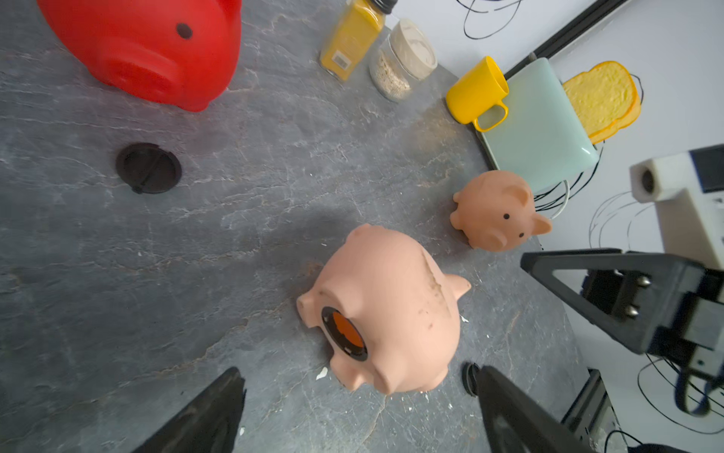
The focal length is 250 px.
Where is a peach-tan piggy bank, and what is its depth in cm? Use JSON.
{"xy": [380, 301], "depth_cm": 15.5}
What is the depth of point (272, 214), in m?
0.23
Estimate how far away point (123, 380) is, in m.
0.14
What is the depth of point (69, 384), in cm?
12.9
